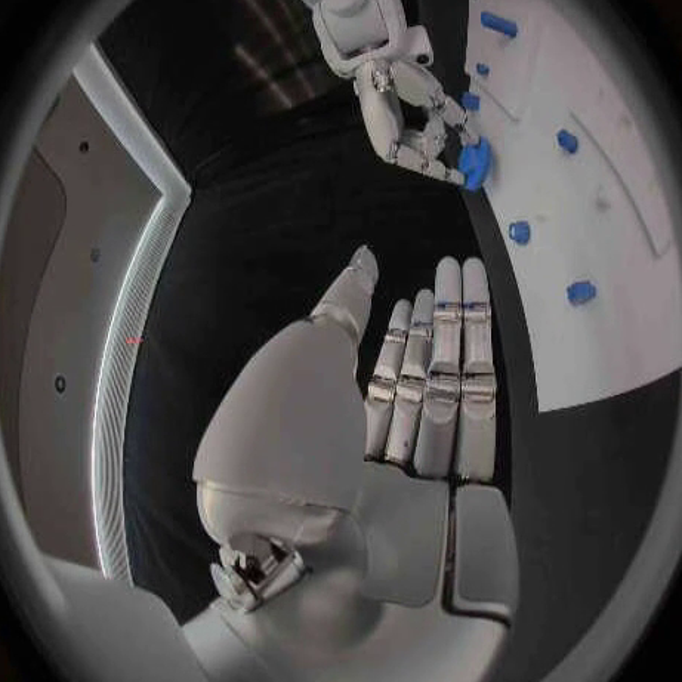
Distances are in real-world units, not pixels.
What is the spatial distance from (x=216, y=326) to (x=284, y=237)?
1.391 ft

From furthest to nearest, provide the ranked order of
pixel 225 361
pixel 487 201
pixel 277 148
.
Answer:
1. pixel 277 148
2. pixel 225 361
3. pixel 487 201

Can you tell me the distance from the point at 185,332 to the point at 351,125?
145.6 centimetres

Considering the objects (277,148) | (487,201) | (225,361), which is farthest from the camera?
(277,148)

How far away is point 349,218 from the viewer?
0.778 m

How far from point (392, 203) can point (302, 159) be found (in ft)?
2.318

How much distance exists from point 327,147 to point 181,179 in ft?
3.940

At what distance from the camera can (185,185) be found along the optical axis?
117.4cm

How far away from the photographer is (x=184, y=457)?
0.590 meters

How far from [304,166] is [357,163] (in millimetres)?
322

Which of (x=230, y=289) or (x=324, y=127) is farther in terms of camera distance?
(x=324, y=127)

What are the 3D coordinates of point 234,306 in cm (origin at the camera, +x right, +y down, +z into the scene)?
(-43.9, -11.4, 76.4)

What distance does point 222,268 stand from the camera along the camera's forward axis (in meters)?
0.859

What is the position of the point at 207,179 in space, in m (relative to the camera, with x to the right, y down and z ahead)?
(-1.102, -1.072, 1.259)

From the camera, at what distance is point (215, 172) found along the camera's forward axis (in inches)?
48.70

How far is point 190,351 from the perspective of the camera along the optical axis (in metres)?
0.740

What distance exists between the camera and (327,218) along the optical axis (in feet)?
2.651

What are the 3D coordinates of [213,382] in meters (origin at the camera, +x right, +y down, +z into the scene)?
(-0.481, 0.124, 0.672)

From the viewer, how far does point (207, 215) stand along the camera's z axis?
1087 mm

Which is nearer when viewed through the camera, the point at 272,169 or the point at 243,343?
the point at 243,343

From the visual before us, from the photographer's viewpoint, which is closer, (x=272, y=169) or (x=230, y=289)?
(x=230, y=289)

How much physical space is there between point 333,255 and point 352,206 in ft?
0.752

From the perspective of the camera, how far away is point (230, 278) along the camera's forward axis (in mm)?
824
